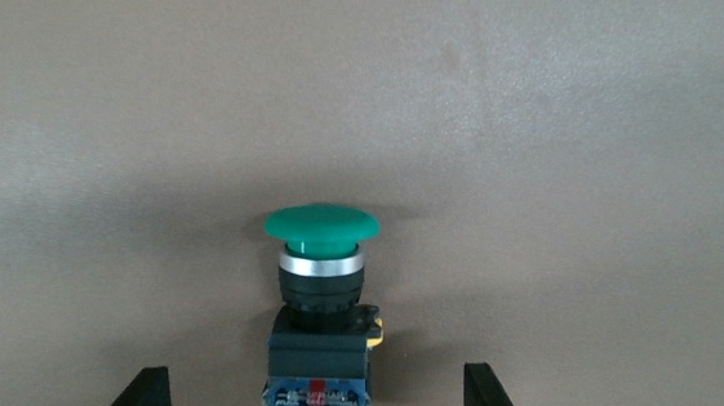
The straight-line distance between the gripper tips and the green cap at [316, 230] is 4.8 centimeters.
